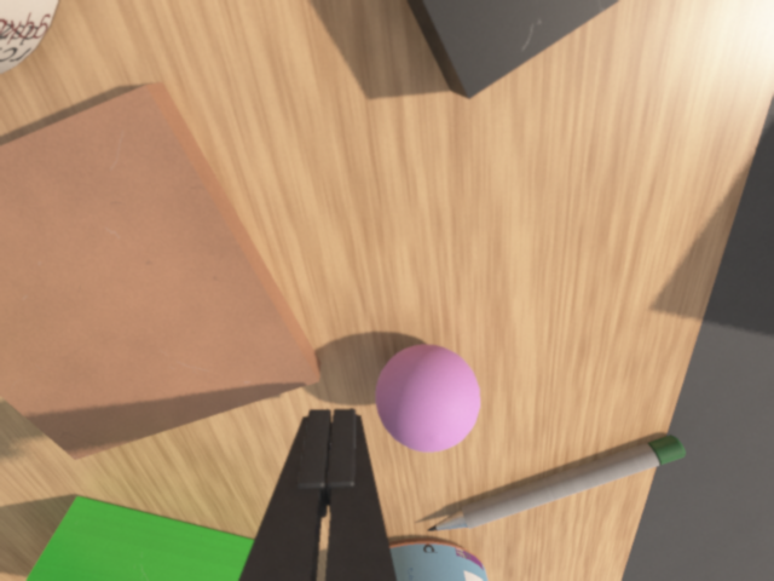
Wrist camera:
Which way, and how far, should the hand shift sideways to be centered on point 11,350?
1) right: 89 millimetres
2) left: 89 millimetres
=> 2
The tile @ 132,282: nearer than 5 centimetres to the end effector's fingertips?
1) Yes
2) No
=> 2
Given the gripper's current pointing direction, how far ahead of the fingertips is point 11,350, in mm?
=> 11 millimetres.
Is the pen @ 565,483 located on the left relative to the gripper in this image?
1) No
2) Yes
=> 1
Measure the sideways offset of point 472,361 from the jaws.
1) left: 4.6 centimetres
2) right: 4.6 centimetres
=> 2
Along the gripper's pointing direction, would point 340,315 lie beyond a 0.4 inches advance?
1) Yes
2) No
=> 1
